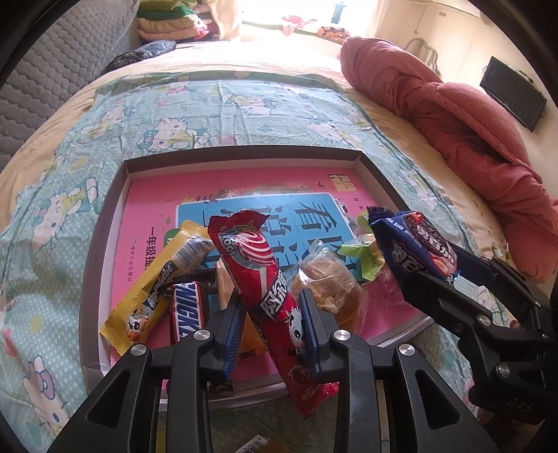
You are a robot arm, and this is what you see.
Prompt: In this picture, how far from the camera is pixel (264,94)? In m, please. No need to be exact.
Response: Around 0.39 m.

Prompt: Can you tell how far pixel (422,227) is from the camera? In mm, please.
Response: Pixel (422,227) sits about 102 mm away.

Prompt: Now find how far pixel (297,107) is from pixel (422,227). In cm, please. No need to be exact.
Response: 39 cm or so.

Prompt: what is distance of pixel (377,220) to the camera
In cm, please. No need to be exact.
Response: 10 cm or so.

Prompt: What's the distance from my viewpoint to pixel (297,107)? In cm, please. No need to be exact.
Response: Roughly 39 cm.

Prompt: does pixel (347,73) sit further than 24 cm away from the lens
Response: Yep.

